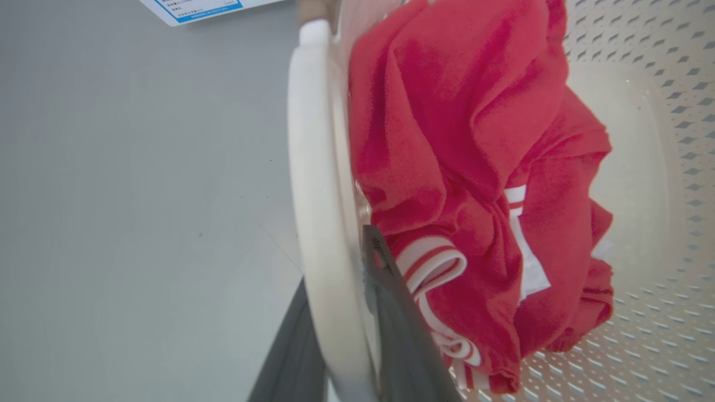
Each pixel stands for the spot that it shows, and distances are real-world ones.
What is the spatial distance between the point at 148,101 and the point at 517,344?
12.14 inches

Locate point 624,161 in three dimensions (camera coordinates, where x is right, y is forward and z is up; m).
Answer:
(0.216, 0.209, 0.024)

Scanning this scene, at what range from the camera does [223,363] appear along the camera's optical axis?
0.708 ft

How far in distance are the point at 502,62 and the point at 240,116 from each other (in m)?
0.188

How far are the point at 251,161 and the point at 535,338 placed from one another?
22.1 centimetres

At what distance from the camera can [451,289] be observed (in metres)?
0.134

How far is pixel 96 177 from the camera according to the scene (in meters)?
0.221

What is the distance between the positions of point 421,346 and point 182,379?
10.06 inches

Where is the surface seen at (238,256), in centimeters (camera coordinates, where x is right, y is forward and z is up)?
(-9.3, 21.7, -5.2)

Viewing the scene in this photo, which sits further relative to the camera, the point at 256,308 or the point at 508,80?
the point at 256,308

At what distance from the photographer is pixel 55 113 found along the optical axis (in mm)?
222

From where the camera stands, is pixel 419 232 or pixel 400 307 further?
pixel 419 232

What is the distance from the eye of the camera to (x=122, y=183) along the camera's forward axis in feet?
0.723

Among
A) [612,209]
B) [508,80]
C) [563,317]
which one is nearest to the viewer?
[508,80]

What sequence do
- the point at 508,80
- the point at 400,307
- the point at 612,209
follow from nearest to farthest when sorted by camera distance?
the point at 400,307 → the point at 508,80 → the point at 612,209

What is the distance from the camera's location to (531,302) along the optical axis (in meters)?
0.143

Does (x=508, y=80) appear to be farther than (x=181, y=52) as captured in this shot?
No

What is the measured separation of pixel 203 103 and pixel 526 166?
235mm

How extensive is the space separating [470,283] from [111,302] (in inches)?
10.90

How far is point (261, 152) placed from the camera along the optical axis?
21.9 centimetres

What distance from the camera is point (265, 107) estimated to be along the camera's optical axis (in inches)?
8.67

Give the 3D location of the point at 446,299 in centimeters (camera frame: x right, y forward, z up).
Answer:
(4.5, 13.3, -5.3)

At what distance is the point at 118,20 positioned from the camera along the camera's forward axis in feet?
0.731
